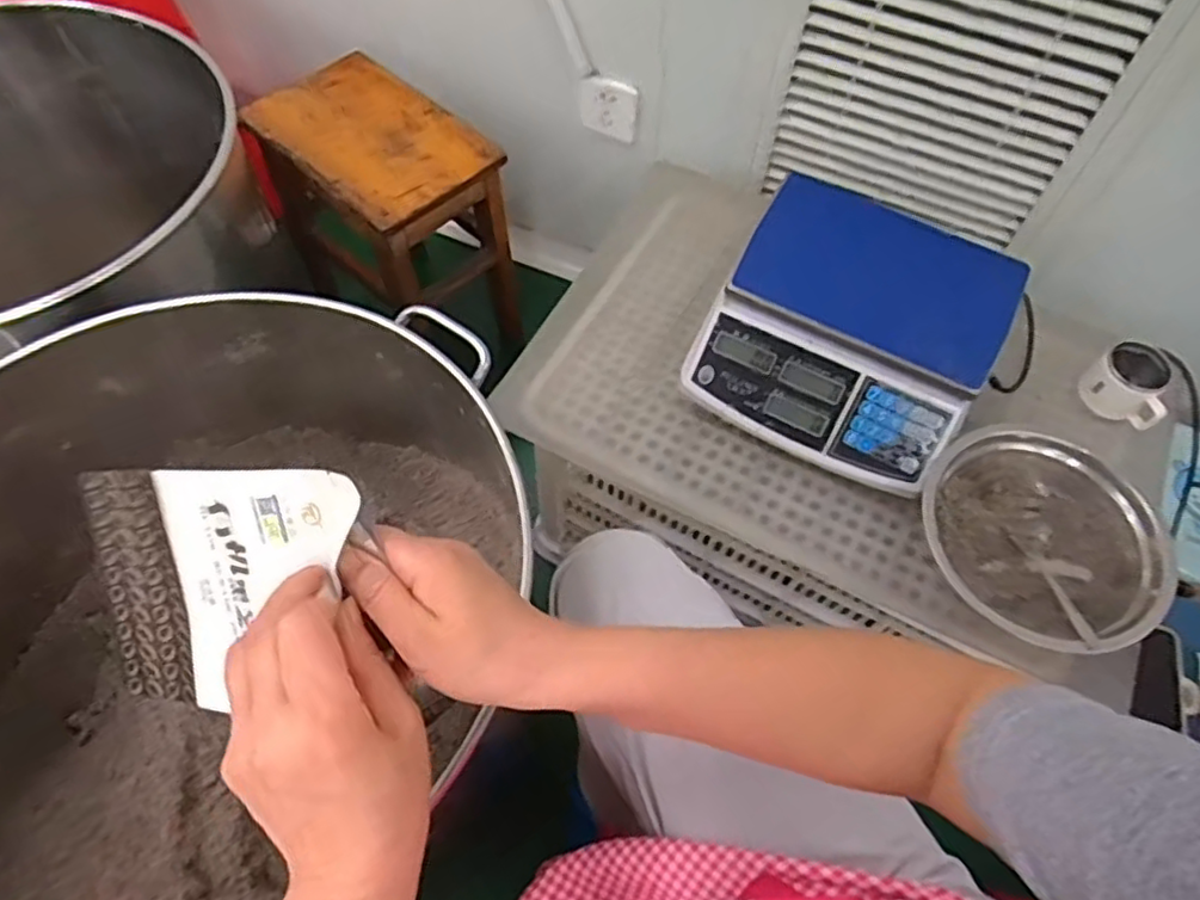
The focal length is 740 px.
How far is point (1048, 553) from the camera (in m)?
0.66
